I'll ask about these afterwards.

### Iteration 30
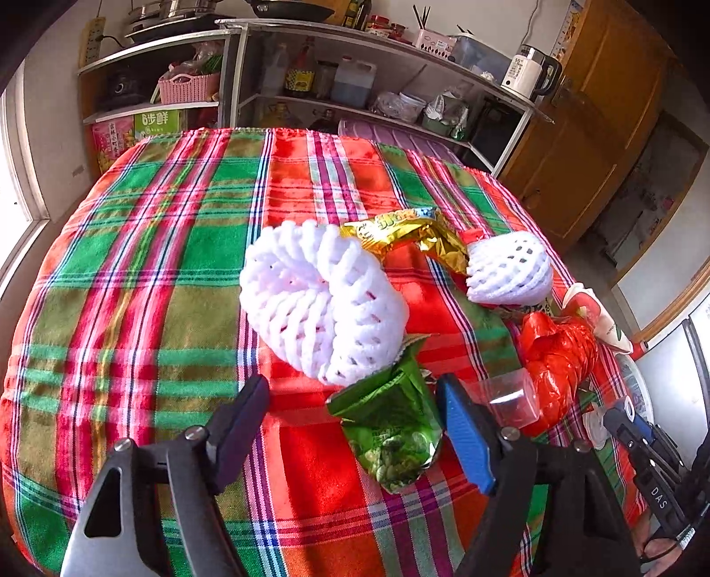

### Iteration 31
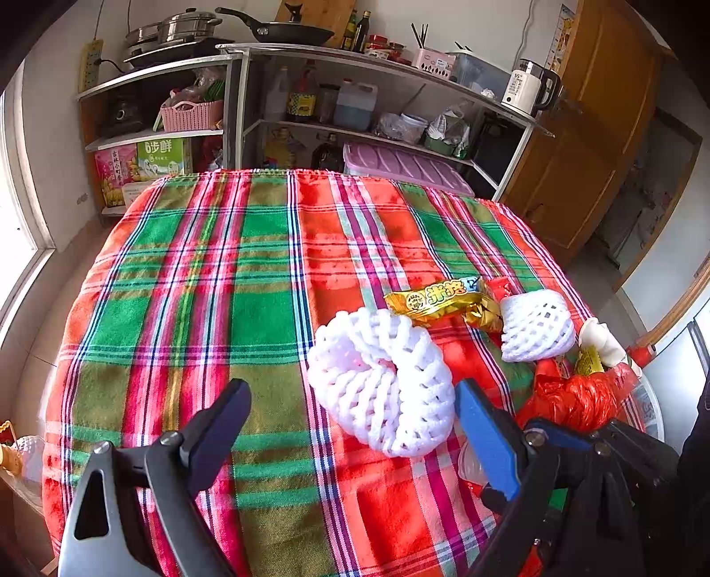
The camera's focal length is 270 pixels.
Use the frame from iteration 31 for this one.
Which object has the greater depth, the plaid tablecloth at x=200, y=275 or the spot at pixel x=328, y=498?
My answer is the plaid tablecloth at x=200, y=275.


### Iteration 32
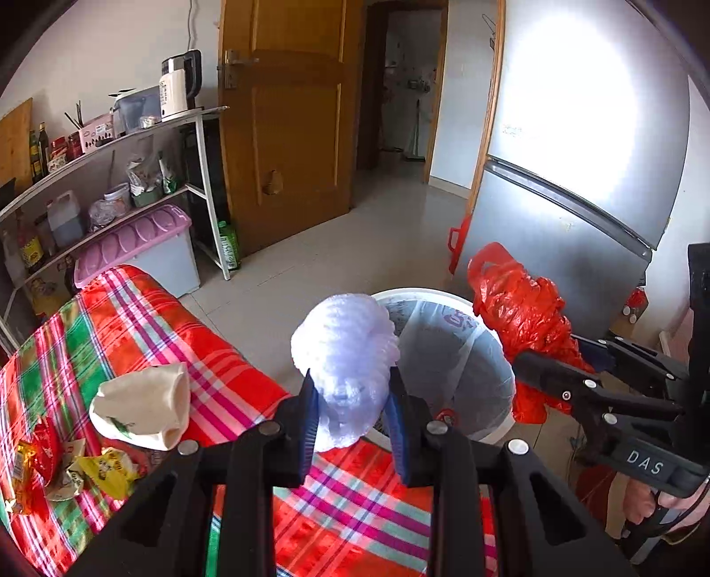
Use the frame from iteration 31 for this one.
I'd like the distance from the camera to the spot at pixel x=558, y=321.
The spot at pixel x=558, y=321 sits about 14.0 centimeters away.

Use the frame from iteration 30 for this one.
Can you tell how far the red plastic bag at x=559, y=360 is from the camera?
About 11.9 centimeters from the camera.

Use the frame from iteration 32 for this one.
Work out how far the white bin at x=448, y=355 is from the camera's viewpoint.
It's about 40.7 centimeters away.

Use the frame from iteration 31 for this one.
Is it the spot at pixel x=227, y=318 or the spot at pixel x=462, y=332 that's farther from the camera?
Probably the spot at pixel x=462, y=332.

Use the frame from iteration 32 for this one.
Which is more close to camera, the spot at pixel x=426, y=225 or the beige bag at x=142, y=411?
It's the beige bag at x=142, y=411.

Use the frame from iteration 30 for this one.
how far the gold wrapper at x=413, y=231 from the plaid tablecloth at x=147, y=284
The distance is about 16.4 centimeters.

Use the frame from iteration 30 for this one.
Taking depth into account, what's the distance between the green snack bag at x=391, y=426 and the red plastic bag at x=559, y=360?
I get 10.5 centimeters.

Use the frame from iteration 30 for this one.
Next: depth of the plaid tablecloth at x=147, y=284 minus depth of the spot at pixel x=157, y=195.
Looks like -4.6 centimeters.

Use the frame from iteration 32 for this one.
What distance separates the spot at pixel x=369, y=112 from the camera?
It's about 227.8 centimeters away.

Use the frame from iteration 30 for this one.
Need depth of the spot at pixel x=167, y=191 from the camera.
That's 18.2 centimeters.

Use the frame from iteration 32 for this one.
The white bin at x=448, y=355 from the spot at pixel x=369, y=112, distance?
roughly 277.3 centimeters

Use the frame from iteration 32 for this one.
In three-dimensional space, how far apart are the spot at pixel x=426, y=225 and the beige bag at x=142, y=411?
Close to 173.0 centimeters.

